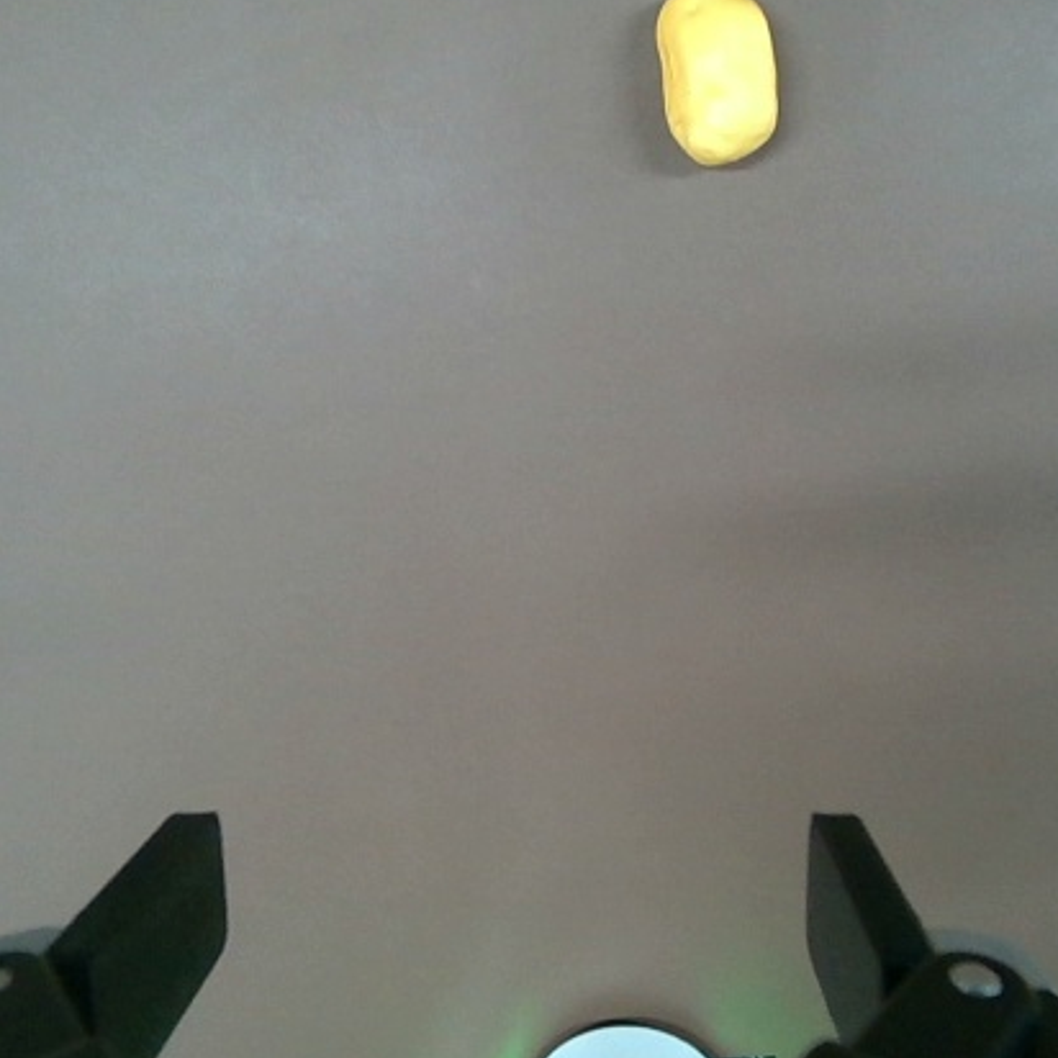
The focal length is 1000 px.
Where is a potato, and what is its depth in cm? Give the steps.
Position in the image: (717, 62)
Edge pixels: (664, 76), (773, 65)
Apparent span = √((773 − 664)² + (76 − 65)²) = 110 px
Physical span ≈ 5.6 cm
Depth = focal length × physical span / apparent span = 1000 × 5.6 / 110 = 50.9 cm
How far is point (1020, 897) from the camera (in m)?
0.658
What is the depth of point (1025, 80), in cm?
55.0
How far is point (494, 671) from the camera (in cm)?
63.4
